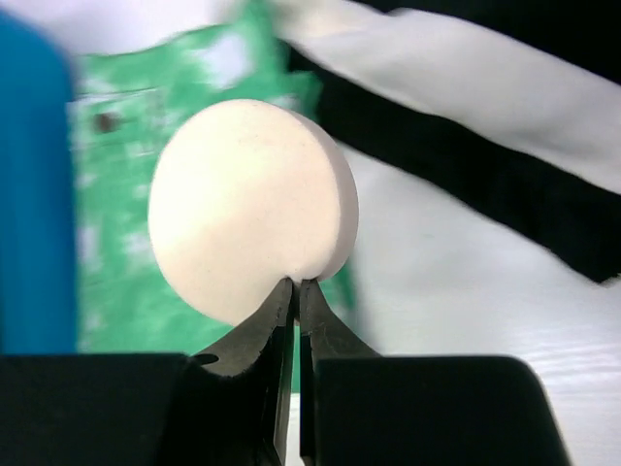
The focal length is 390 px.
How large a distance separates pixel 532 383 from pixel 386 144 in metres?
0.243

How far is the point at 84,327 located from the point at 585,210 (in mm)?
401

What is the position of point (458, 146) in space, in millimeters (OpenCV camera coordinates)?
(93, -57, 244)

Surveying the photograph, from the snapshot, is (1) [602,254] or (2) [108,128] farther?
(2) [108,128]

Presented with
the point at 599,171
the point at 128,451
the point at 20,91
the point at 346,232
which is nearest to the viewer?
the point at 128,451

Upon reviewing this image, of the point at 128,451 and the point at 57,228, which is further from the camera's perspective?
the point at 57,228

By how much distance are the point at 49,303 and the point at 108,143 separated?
14.7 cm

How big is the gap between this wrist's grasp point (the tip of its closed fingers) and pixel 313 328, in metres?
0.055

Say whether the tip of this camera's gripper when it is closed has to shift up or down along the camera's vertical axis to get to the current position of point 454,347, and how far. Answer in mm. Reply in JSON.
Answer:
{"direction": "down", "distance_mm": 58}

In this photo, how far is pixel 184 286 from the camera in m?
0.154

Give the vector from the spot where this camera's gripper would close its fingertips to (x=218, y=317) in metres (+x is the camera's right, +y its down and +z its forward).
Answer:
(-0.032, 0.013, 0.002)

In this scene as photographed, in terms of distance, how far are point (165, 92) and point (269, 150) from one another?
24.0 cm

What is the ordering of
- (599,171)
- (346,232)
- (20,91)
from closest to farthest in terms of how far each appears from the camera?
(346,232) < (599,171) < (20,91)

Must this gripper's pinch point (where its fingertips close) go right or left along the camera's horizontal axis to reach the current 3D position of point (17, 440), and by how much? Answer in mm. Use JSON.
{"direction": "left", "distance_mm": 18}

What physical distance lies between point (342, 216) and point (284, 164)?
2.8cm

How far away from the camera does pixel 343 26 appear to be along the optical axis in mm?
266

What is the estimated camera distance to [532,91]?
0.218m

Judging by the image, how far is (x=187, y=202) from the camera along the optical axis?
151mm

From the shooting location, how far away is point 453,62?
0.232 metres

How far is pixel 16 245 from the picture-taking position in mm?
297

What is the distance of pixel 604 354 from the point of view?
232 mm

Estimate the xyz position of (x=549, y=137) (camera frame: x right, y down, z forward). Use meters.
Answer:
(0.141, -0.058, 0.226)

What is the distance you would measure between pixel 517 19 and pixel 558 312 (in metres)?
0.181

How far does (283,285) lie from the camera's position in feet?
0.438

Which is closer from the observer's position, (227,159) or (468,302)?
(227,159)

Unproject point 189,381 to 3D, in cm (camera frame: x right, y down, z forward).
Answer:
(-1.1, 1.3, 3.3)

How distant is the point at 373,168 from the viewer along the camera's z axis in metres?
0.269
